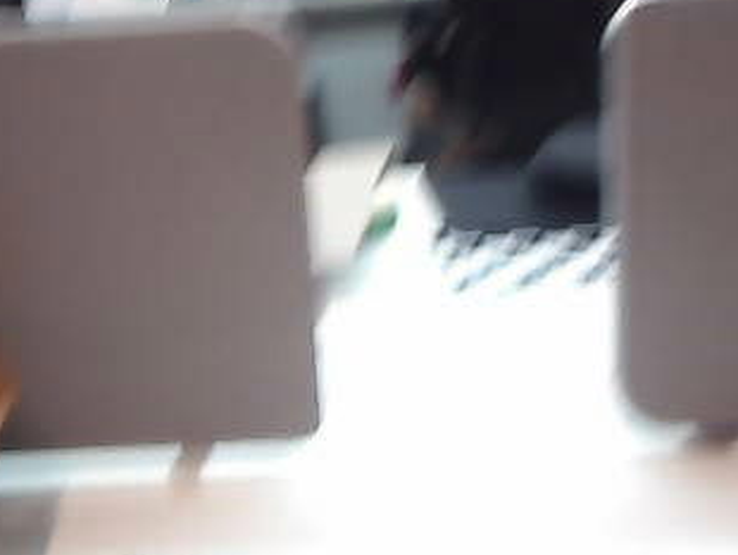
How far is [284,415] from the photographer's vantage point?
2.498 ft

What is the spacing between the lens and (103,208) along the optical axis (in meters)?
0.684

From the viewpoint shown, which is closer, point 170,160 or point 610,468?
point 170,160

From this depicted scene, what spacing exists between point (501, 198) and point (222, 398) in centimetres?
67.3

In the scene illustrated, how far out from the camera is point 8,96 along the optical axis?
2.124 ft

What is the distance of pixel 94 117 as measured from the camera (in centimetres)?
65.8

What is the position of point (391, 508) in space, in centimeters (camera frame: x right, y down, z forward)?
(1.4, 15.4, 74.8)

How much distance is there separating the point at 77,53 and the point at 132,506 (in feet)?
1.033

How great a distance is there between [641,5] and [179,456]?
17.74 inches

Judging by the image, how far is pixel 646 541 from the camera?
71.5 cm

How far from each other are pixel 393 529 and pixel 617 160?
0.914 ft

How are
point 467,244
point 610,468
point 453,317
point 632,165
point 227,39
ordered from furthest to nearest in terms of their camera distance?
point 467,244
point 453,317
point 610,468
point 632,165
point 227,39

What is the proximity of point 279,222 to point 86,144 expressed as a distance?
0.133 meters

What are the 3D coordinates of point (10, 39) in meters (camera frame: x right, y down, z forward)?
(-0.217, -0.144, 0.633)

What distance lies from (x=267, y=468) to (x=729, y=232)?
35.6cm

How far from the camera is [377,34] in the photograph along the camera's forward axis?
359.9 centimetres

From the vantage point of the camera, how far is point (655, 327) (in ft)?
2.485

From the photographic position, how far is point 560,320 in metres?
1.028

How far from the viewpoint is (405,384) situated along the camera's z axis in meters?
0.914

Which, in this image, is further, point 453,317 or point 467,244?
point 467,244

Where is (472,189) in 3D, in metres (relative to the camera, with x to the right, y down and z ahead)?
(0.131, -0.112, 1.388)

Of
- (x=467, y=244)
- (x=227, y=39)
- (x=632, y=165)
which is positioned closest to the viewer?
(x=227, y=39)

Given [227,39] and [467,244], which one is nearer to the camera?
[227,39]
